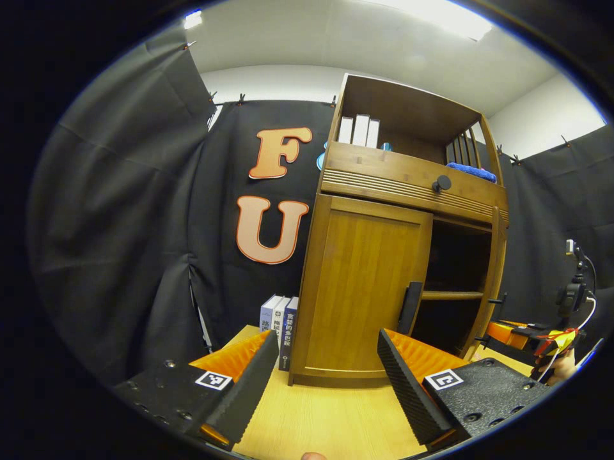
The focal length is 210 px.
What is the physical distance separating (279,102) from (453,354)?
1545 mm

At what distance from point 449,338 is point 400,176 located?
0.693 metres

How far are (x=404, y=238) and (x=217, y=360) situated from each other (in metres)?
0.427

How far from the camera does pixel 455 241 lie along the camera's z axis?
25.81 inches

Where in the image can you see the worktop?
[332, 414]

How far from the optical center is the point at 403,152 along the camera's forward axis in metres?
0.813

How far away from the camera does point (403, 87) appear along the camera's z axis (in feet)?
1.752

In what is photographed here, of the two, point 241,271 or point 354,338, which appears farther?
point 241,271

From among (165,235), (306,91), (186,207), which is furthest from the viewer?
(306,91)

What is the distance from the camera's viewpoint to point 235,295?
2.985 feet

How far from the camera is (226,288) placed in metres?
0.912

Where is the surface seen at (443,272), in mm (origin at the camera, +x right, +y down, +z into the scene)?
(559, 200, 692)

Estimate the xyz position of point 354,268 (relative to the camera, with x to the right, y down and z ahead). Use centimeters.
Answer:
(9.9, 9.3, 41.5)

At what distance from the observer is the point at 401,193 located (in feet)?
1.374

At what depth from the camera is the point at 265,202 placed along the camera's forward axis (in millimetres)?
869

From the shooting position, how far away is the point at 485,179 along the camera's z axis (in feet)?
1.327

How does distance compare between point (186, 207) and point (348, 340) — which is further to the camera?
point (186, 207)

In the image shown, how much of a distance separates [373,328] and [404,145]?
886 mm
